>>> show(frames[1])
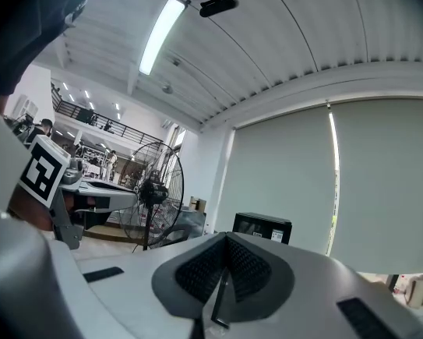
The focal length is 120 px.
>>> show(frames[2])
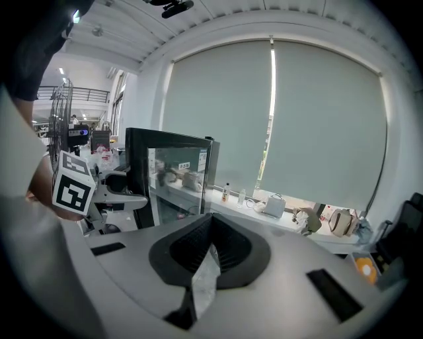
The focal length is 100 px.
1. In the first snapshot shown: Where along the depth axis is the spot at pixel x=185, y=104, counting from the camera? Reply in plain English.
It's 2.79 meters away.
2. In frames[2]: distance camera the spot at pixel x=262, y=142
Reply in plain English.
Roughly 1.03 meters from the viewpoint.
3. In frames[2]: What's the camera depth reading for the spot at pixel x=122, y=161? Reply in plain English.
Roughly 1.24 meters.
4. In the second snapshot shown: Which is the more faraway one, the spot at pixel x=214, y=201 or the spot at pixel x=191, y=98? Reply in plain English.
The spot at pixel x=191, y=98, by depth.
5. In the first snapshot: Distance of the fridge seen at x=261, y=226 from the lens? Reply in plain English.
0.71 meters.
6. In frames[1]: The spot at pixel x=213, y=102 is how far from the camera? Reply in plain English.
2.48 meters, roughly.
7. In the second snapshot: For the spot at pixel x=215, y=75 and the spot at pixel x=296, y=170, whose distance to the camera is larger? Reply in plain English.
The farther one is the spot at pixel x=215, y=75.
